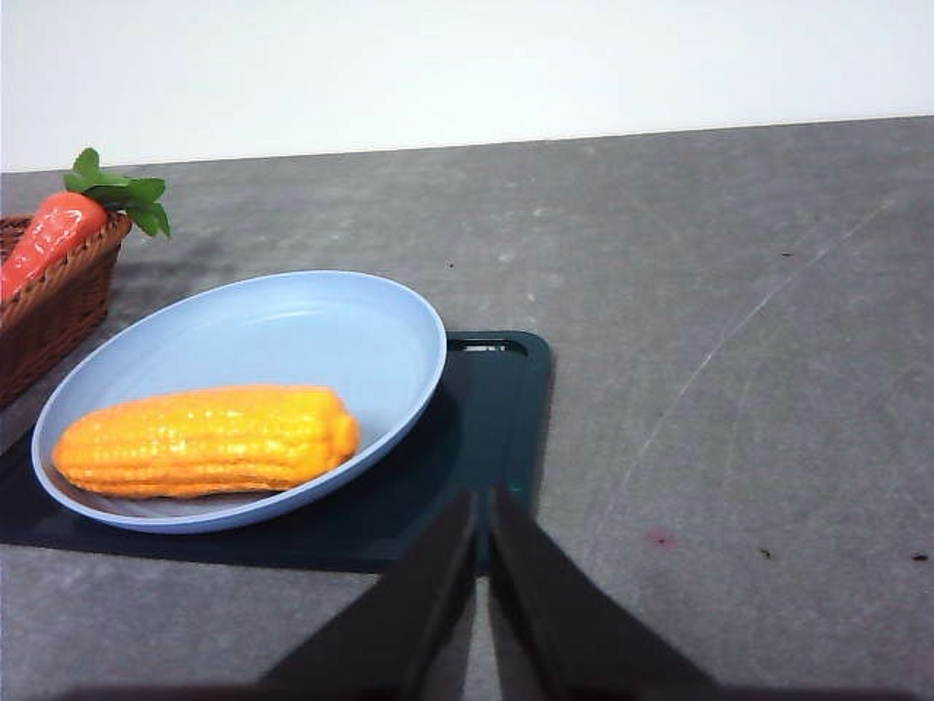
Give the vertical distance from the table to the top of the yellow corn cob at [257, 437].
0.050 metres
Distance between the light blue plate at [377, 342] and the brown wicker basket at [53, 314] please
0.200 metres
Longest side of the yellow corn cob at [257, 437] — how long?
0.132 metres
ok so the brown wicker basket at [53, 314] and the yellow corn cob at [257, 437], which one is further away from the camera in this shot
the brown wicker basket
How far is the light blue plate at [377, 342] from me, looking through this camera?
0.380 metres
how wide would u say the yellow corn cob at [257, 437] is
0.046 metres
